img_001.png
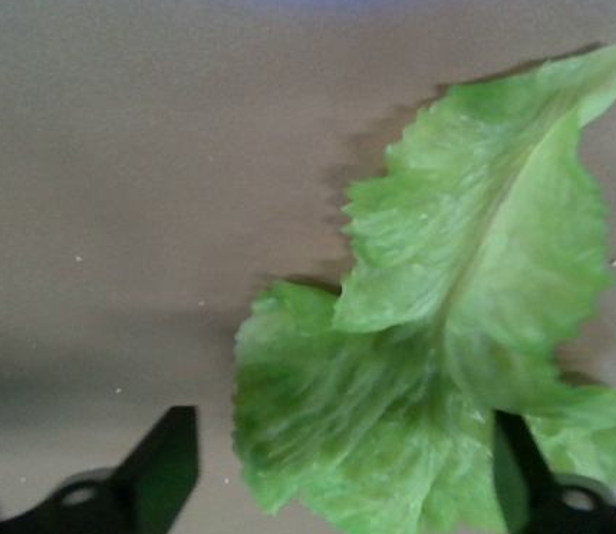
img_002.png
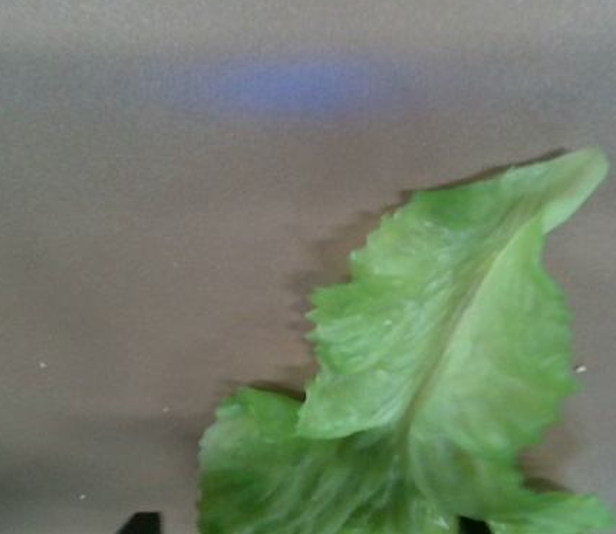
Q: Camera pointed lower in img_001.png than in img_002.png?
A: yes
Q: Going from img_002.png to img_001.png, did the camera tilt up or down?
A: down
